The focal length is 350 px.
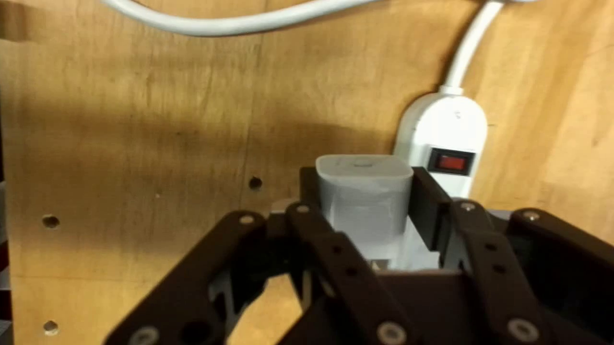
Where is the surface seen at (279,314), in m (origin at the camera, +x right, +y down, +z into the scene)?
(-0.022, 0.109, 0.274)

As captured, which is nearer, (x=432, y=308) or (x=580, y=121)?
(x=432, y=308)

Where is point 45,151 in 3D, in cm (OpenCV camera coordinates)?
(-15.9, -1.4, 21.3)

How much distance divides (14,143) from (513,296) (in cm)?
26.1

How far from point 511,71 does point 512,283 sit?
209mm

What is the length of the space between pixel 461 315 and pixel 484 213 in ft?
0.180

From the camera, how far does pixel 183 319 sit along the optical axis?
78mm

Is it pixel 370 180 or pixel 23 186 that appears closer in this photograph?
pixel 370 180

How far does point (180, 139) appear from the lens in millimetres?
222

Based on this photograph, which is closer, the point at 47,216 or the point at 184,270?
the point at 184,270

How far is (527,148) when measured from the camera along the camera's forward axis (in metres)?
0.259

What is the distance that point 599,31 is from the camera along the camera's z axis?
24.2cm

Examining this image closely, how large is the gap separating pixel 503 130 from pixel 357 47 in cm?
12.4

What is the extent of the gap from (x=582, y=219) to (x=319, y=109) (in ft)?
0.768

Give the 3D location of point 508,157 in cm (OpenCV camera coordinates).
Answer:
(14.7, -1.2, 25.9)

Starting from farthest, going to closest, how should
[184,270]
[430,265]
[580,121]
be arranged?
[580,121], [430,265], [184,270]

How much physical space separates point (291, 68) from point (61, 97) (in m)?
0.137

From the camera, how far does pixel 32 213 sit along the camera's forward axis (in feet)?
0.727

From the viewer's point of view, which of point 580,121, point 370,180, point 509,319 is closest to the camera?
point 509,319

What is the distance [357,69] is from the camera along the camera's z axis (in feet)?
0.734

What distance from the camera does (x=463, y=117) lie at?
215 millimetres

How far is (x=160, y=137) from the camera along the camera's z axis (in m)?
0.220

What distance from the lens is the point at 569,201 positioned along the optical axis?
27.8cm
